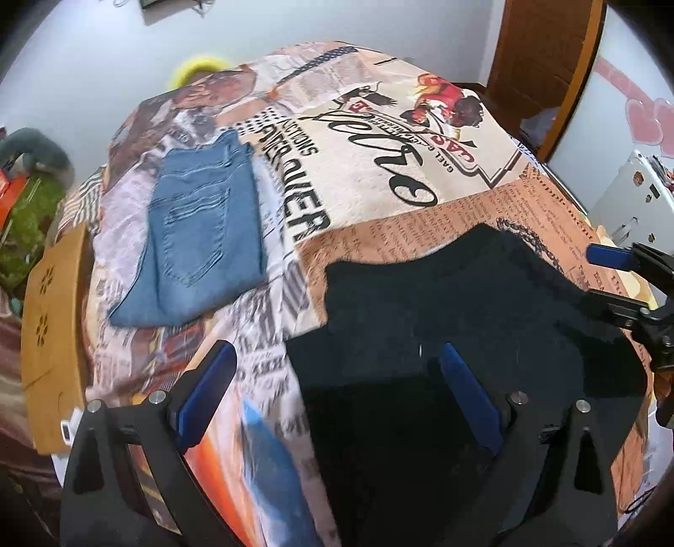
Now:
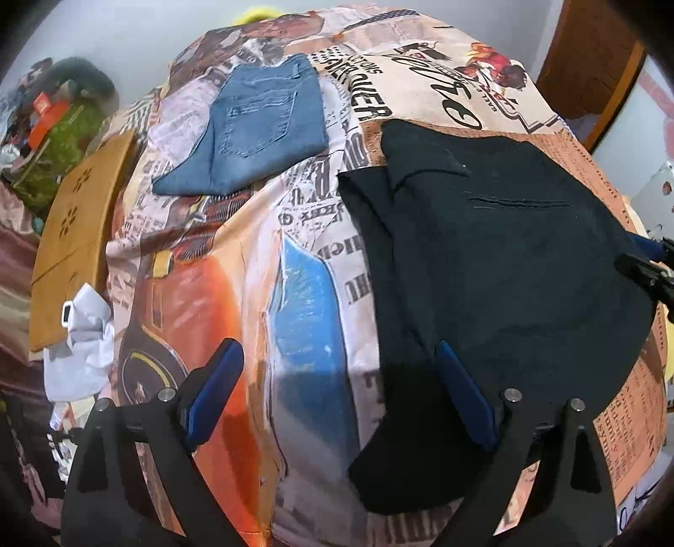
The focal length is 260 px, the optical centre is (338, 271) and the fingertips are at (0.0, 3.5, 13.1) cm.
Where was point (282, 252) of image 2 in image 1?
[242, 412]
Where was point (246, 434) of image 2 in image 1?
out of view
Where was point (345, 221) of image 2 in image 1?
[294, 391]
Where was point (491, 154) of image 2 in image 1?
[454, 274]
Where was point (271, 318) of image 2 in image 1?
[248, 482]
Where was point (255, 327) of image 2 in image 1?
[238, 489]
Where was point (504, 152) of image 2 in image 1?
[469, 266]
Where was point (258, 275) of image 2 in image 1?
[227, 437]
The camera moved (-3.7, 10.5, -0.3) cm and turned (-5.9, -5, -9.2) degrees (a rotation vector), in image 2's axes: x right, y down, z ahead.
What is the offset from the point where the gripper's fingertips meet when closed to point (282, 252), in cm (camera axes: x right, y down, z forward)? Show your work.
Match in image 1: (242, 412)
Lens distortion: too large to triangulate
Depth ≈ 20.9 cm
Right of the camera = (x - centre x) × depth / focal length = (282 - 338) × 20.9 / 260 = -4.5 cm
Down from the camera = (y - centre y) × depth / focal length = (252 - 271) × 20.9 / 260 = -1.5 cm
Offset = (right, down, depth) - fingertips = (-4.5, -1.5, 20.9) - (0.0, 3.5, 13.1) = (-4.5, -5.0, 7.8) cm
If I closed now, would that point be between the fingertips? no
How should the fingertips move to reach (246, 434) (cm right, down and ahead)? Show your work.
Match in image 1: out of view, so can't triangulate
Depth ≈ 13.6 cm
Right of the camera ≈ -6.0 cm
Down from the camera ≈ 10.6 cm
Offset = (right, down, depth) - fingertips = (-6.0, 10.6, 13.6) - (0.0, 3.5, 13.1) = (-6.0, 7.1, 0.5) cm
If I closed now, would that point be between the fingertips? no
